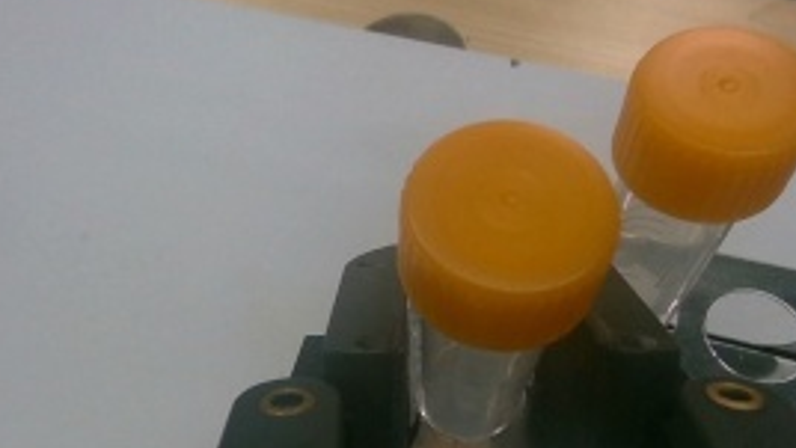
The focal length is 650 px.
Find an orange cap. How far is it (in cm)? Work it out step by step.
Position in the image: (509, 197)
Edges: (402, 235), (616, 235)
Size in pixels = 616 - 402 = 214 px
Actual size ≈ 1.9 cm
Depth = focal length × actual size / size in pixels = 650 × 1.9 / 214 = 5.8 cm
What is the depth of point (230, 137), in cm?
23.5
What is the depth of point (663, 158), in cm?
7.0
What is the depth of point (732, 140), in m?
0.067
